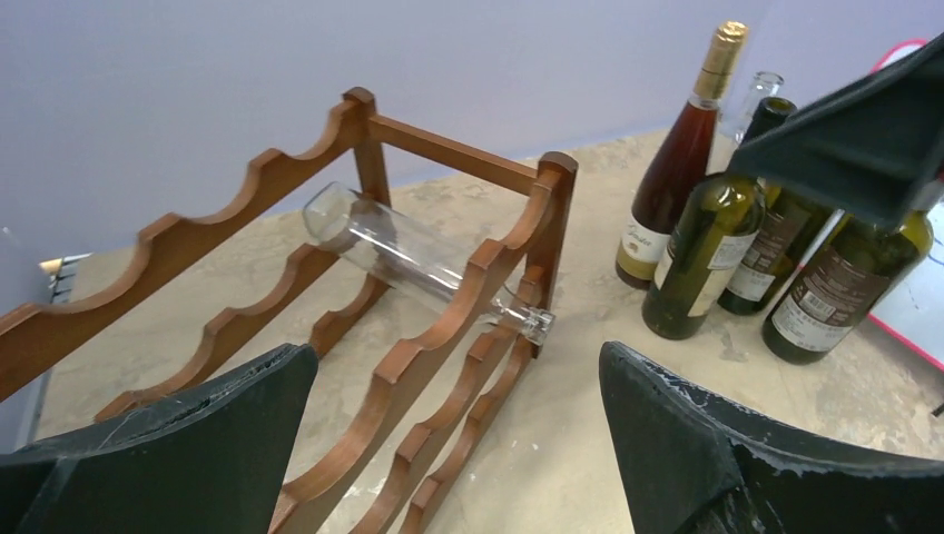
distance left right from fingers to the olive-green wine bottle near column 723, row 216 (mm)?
right: 237

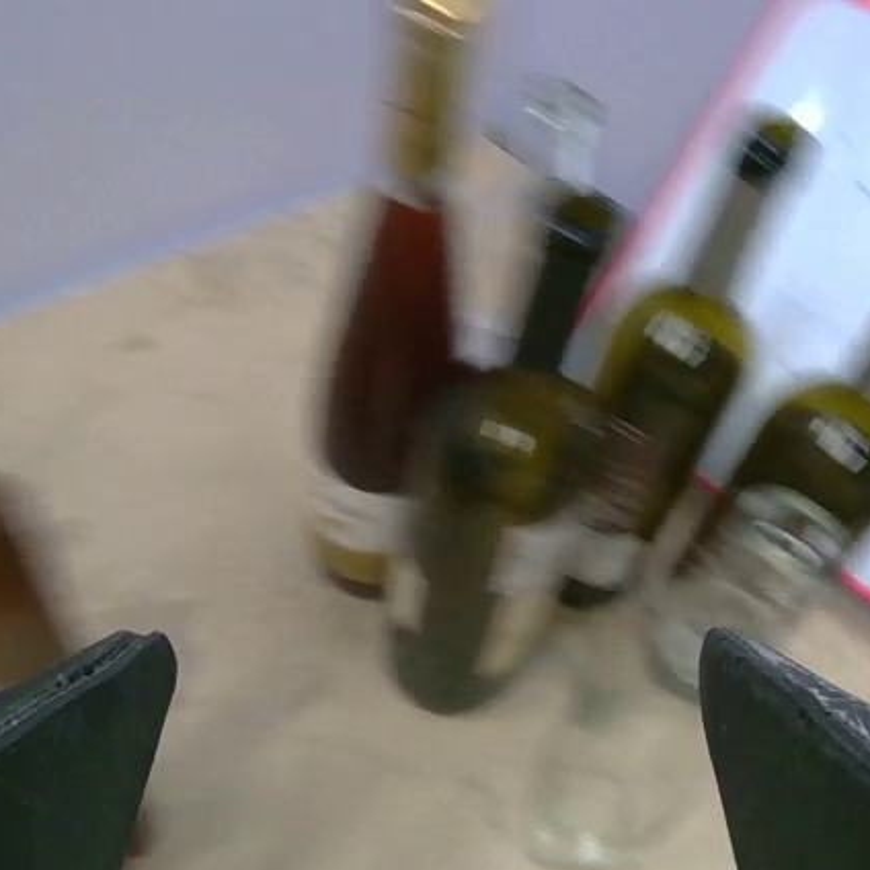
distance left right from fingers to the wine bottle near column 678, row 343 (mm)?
right: 94

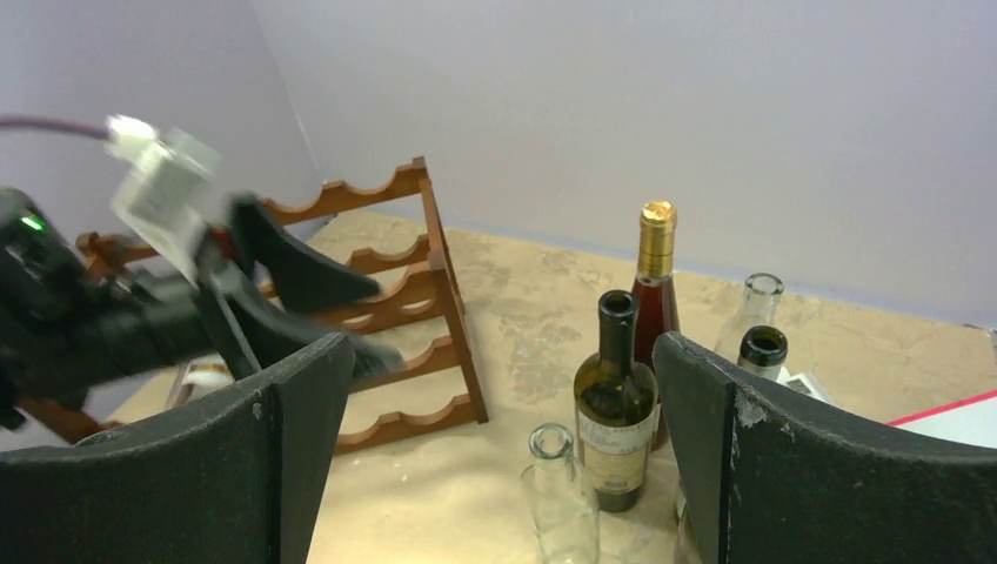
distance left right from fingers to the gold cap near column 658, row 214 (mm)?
right: 121

